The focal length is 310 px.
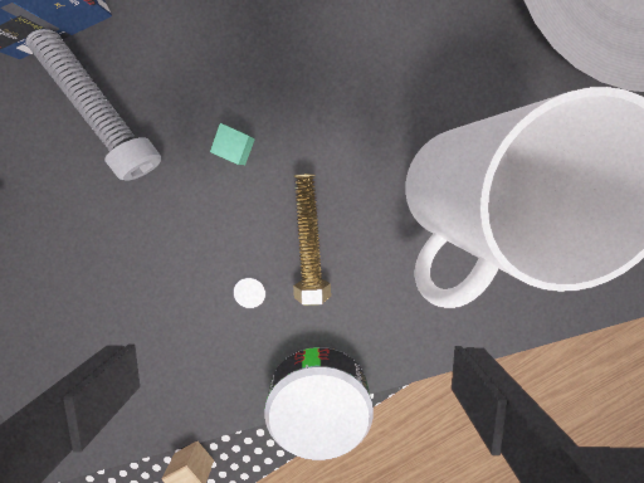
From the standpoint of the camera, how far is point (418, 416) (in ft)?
3.76

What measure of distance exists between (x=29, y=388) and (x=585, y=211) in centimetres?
43.4

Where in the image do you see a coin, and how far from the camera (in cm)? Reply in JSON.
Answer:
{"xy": [249, 292], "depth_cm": 24.7}

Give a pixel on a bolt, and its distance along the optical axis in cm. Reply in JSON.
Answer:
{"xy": [310, 247], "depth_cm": 22.2}

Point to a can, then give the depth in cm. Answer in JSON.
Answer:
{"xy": [318, 404], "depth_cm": 23.3}

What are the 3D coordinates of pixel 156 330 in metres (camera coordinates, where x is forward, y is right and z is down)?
(0.256, -0.138, 0.074)

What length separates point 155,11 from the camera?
0.671 ft

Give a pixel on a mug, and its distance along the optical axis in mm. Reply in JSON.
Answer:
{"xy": [537, 194], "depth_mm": 201}

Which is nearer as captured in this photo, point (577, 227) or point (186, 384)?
point (577, 227)

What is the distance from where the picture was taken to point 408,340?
26.0 centimetres

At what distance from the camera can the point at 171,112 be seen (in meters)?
0.22

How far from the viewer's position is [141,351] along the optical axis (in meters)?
0.26

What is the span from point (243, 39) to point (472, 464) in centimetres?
155.5

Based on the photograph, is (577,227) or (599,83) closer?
(577,227)

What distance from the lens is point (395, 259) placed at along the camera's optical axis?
0.802ft

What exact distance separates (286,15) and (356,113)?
7.9 cm

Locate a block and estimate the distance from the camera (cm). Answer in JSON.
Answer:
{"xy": [232, 145], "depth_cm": 20.5}

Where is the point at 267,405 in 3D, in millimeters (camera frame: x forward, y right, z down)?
(236, -42, 126)

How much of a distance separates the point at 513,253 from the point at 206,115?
22.2cm

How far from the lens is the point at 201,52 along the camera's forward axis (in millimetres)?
210

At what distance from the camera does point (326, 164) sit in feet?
0.75

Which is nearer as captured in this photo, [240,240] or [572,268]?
[572,268]
